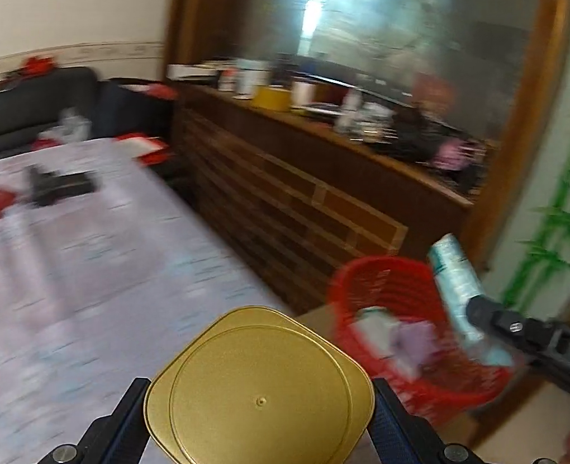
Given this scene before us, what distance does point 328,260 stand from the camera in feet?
2.63

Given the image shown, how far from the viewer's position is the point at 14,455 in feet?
0.47

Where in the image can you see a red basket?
(352, 279)

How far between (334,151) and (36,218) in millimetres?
571

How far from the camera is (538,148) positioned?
52.4 cm

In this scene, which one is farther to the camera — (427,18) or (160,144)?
(160,144)

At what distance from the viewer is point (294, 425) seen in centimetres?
8.6

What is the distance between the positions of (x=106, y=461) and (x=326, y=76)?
98.8 cm

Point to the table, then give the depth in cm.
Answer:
(51,323), 25.2 cm

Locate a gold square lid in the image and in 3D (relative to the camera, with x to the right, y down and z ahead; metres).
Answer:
(259,411), at (-0.007, 0.051, 0.088)

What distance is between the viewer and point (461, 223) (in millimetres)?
567

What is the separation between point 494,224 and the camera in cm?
51.9

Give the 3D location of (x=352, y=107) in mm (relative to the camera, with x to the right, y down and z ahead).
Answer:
(147, -274, 709)

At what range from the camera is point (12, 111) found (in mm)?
1065

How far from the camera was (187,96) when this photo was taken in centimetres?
121.9

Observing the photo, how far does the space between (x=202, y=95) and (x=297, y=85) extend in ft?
1.27

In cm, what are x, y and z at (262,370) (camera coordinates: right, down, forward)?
(-0.7, 4.2, 9.9)

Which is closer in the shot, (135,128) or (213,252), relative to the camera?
(213,252)

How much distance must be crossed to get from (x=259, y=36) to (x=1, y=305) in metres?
1.16
